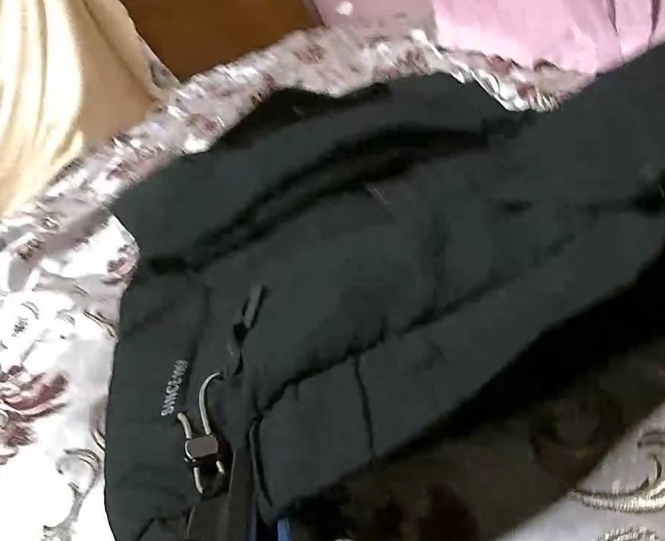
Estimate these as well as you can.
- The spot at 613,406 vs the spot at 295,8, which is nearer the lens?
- The spot at 613,406.
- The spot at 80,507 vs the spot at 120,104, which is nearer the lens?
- The spot at 80,507.
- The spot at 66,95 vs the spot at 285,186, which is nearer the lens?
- The spot at 285,186.
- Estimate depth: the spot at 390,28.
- 118.4 centimetres.
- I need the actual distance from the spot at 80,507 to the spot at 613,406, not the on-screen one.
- 28.2 centimetres.
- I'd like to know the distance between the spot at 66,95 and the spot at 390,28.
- 96.3 centimetres.
